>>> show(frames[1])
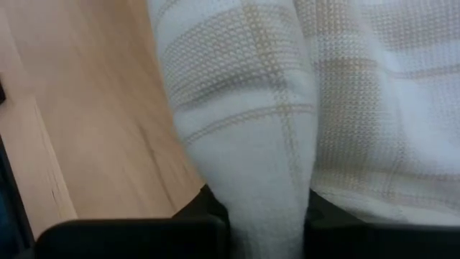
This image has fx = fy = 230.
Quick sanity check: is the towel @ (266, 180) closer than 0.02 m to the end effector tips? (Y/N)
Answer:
N
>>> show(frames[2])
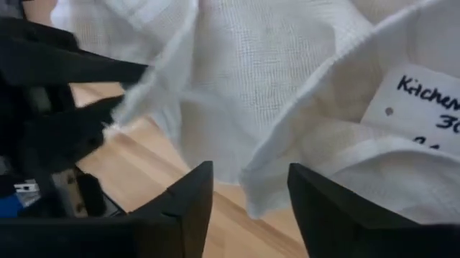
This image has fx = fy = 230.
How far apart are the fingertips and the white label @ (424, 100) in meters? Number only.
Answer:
0.083
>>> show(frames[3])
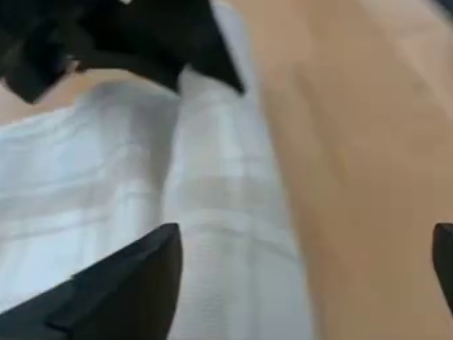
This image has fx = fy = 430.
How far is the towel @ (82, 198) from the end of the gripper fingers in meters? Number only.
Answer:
0.172
